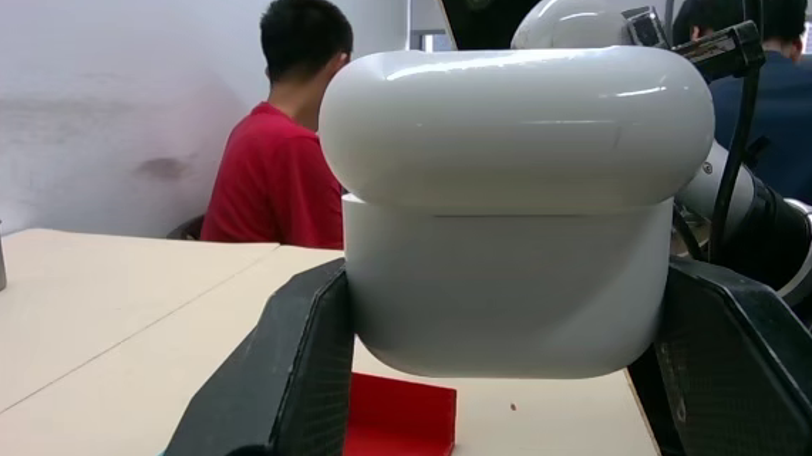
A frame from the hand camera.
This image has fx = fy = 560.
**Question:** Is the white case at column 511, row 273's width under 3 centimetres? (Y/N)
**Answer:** N

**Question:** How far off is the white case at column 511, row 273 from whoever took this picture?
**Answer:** The camera is 85 millimetres from the white case at column 511, row 273.

